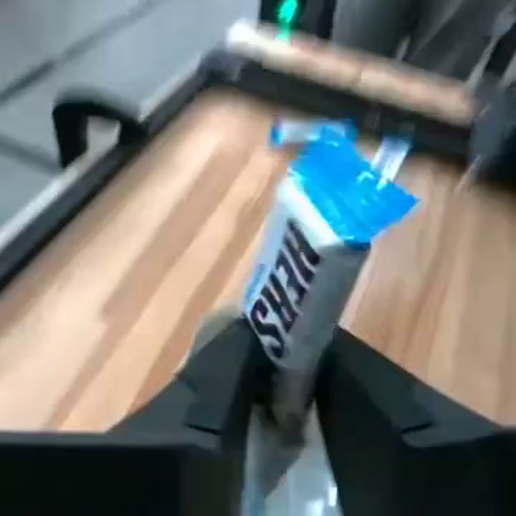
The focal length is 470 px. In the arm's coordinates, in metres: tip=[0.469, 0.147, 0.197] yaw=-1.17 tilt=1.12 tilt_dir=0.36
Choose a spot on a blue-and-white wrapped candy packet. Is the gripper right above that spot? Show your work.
Blue-and-white wrapped candy packet: pixel (313, 265)
Where the gripper would land: (286, 342)
Gap right in the picture ≈ -0.002 m
Gap up in the picture ≈ -0.010 m (measured parallel to the ground, though from here the point appears above the landing spot)
Picture right, in the arm's axes = (cos(yaw), sin(yaw)) = (cos(-1.17), sin(-1.17)) = (0.390, -0.921)
Picture up, in the arm's axes = (-sin(yaw), cos(yaw)) = (0.921, 0.390)
Move = gap right * picture right + gap up * picture up = -0.002 * (0.390, -0.921) + (-0.010) * (0.921, 0.390) = (-0.010, -0.002) m
Target = tip + move = (0.469, 0.147) + (-0.010, -0.002) = (0.459, 0.145) m
Distance to move = sqrt((-0.010)^2 + (-0.002)^2) = 0.010 m
Lined up (within 0.02 m)? 0.010 < 0.02, so yes
